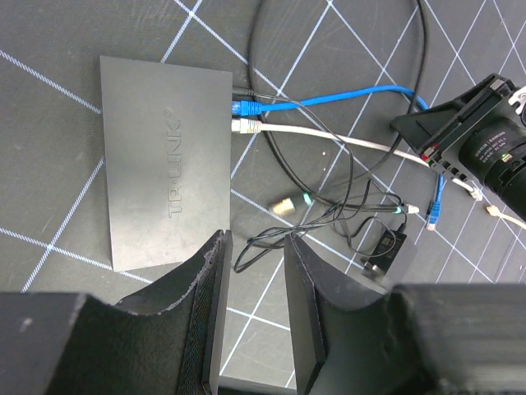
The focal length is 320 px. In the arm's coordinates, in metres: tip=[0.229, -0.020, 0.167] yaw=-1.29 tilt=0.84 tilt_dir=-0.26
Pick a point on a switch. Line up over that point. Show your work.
Switch: pixel (165, 160)
Where the gripper would land: (177, 197)
Error right in the picture ≈ -0.008 m
Error up in the picture ≈ 0.028 m
Picture right, in the arm's axes = (cos(yaw), sin(yaw)) = (cos(-1.29), sin(-1.29)) = (0.277, -0.961)
Picture up, in the arm's axes = (-sin(yaw), cos(yaw)) = (0.961, 0.277)
Move = error right × picture right + error up × picture up = -0.008 × (0.277, -0.961) + 0.028 × (0.961, 0.277) = (0.025, 0.015) m
Goal = tip + move = (0.229, -0.020) + (0.025, 0.015) = (0.254, -0.005) m
Distance to move = √(0.025² + 0.015²) = 0.029 m
Lined up before moving (within 0.02 m)? 0.029 ≥ 0.02, so no
